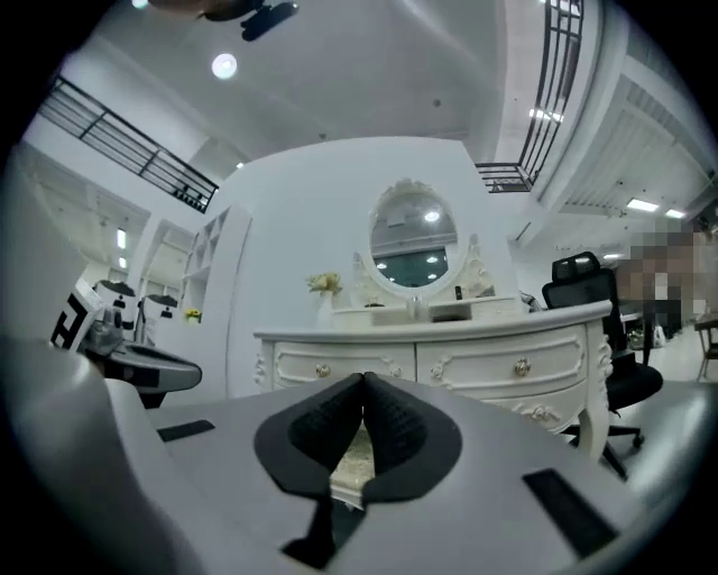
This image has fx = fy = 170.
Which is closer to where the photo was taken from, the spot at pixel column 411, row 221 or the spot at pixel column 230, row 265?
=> The spot at pixel column 411, row 221.
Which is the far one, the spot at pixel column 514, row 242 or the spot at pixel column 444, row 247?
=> The spot at pixel column 514, row 242.
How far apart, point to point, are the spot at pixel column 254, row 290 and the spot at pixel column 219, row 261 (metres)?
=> 0.49 m.
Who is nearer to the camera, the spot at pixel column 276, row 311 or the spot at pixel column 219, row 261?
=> The spot at pixel column 276, row 311.
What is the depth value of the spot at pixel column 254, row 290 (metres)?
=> 1.24 m.
